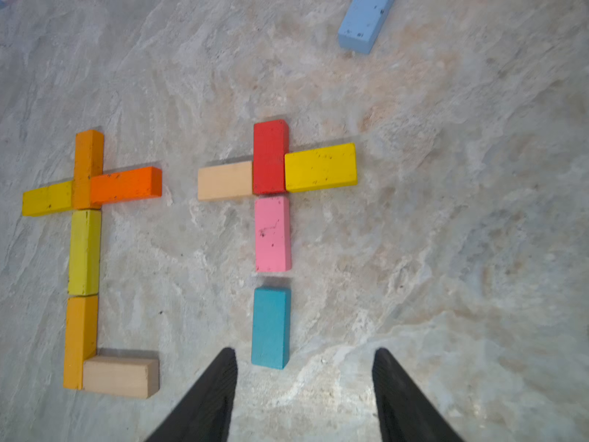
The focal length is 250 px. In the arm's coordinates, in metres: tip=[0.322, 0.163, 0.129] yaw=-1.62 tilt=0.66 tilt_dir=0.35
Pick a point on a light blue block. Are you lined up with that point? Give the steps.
Light blue block: pixel (272, 300)
Spot straight below the gripper: (349, 305)
Error right in the image ≈ -0.063 m
Error up in the image ≈ 0.003 m
Image right, in the arm's axes = (cos(yaw), sin(yaw)) = (cos(-1.62), sin(-1.62)) = (-0.049, -0.999)
Image up, in the arm's axes = (-sin(yaw), cos(yaw)) = (0.999, -0.049)
Move = error right × image right + error up × image up = -0.063 × (-0.049, -0.999) + 0.003 × (0.999, -0.049) = (0.006, 0.063) m
New position = tip + move = (0.322, 0.163) + (0.006, 0.063) = (0.328, 0.226) m
Distance to move = √(0.006² + 0.063²) = 0.063 m
Lined up (within 0.02 m)? 0.063 ≥ 0.02, so no
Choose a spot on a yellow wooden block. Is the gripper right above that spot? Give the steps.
Yellow wooden block: pixel (323, 168)
Spot straight below the gripper: (349, 305)
Error right in the image ≈ -0.017 m
Error up in the image ≈ 0.105 m
Image right, in the arm's axes = (cos(yaw), sin(yaw)) = (cos(-1.62), sin(-1.62)) = (-0.049, -0.999)
Image up, in the arm's axes = (-sin(yaw), cos(yaw)) = (0.999, -0.049)
Move = error right × image right + error up × image up = -0.017 × (-0.049, -0.999) + 0.105 × (0.999, -0.049) = (0.106, 0.012) m
New position = tip + move = (0.322, 0.163) + (0.106, 0.012) = (0.428, 0.175) m
Distance to move = √(0.106² + 0.012²) = 0.107 m
Lined up (within 0.02 m)? 0.107 ≥ 0.02, so no
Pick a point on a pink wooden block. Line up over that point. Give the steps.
Pink wooden block: pixel (272, 220)
Spot straight below the gripper: (349, 305)
Error right in the image ≈ -0.064 m
Error up in the image ≈ 0.066 m
Image right, in the arm's axes = (cos(yaw), sin(yaw)) = (cos(-1.62), sin(-1.62)) = (-0.049, -0.999)
Image up, in the arm's axes = (-sin(yaw), cos(yaw)) = (0.999, -0.049)
Move = error right × image right + error up × image up = -0.064 × (-0.049, -0.999) + 0.066 × (0.999, -0.049) = (0.069, 0.061) m
New position = tip + move = (0.322, 0.163) + (0.069, 0.061) = (0.391, 0.224) m
Distance to move = √(0.069² + 0.061²) = 0.092 m
Already lined up (within 0.02 m)? 0.092 ≥ 0.02, so no
